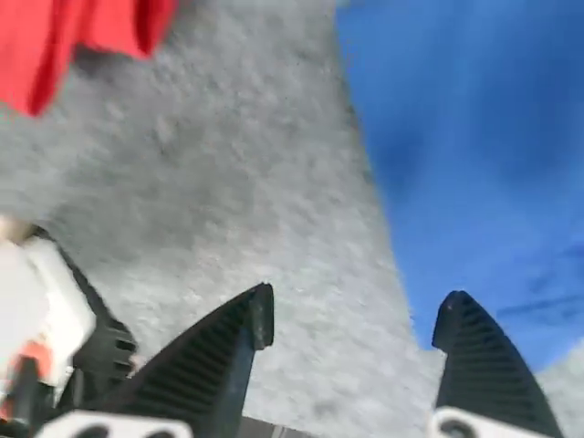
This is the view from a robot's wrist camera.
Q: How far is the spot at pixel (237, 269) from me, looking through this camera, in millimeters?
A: 222
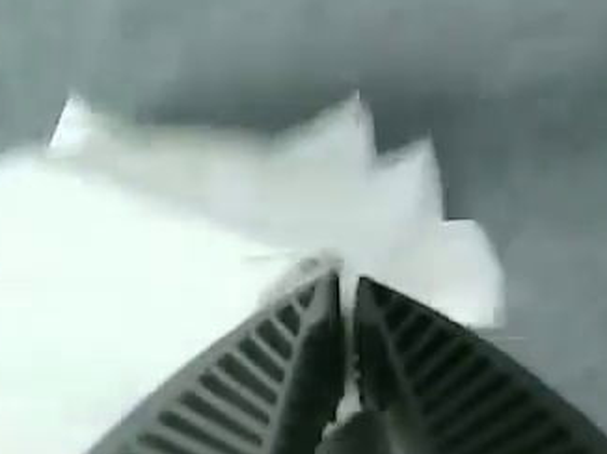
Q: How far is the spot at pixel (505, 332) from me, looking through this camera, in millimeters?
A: 287
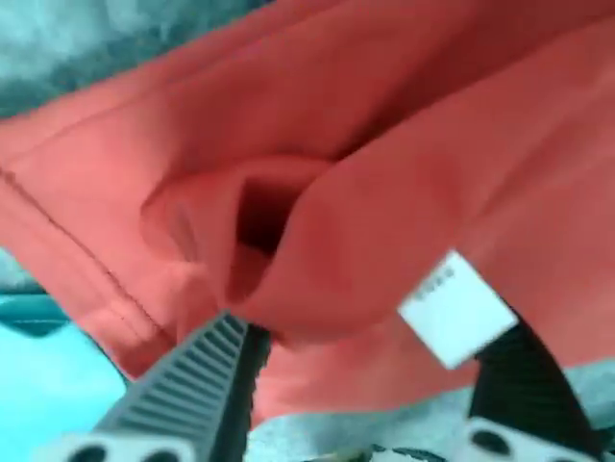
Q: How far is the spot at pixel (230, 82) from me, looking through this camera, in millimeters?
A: 95
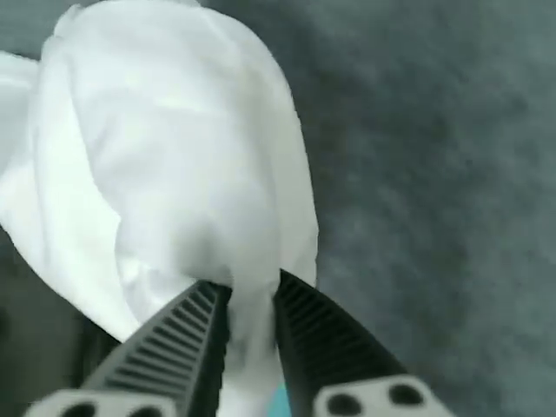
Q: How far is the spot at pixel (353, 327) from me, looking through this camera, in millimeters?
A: 98
